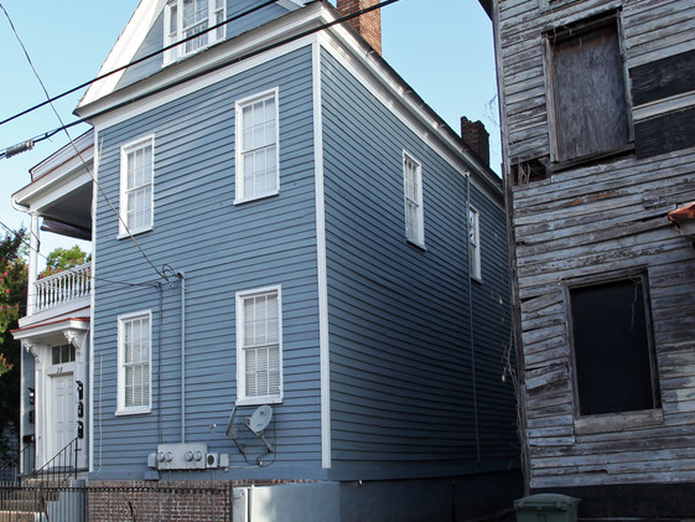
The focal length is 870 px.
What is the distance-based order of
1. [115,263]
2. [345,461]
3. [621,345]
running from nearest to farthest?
[621,345] < [345,461] < [115,263]

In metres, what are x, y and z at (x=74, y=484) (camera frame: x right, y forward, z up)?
(-5.25, 16.36, -4.30)

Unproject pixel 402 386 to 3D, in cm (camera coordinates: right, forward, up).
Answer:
(98, 1615, -229)

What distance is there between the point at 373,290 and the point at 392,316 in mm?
870

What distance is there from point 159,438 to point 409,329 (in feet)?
16.8

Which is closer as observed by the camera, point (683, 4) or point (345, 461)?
point (683, 4)

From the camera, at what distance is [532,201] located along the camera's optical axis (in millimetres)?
11034

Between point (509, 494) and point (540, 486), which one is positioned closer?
point (540, 486)

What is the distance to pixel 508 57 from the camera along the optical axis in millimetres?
11515

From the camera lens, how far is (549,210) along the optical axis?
10.9m

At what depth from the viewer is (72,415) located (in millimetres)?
17776

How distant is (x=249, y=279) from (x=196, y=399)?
7.39 ft

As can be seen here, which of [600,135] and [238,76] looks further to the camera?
[238,76]

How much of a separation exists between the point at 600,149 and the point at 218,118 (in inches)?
284

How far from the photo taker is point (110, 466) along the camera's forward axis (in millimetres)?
15632

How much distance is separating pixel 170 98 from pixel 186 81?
1.46m

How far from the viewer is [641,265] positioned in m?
10.2

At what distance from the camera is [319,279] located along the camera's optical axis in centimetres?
1366

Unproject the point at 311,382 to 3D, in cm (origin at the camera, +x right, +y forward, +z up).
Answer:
(-57, 1338, -186)

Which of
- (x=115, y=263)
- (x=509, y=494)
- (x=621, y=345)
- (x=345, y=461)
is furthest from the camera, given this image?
(x=509, y=494)

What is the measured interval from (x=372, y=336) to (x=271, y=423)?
8.27 ft

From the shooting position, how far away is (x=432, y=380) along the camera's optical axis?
17.6 metres

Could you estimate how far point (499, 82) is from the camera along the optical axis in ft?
37.9
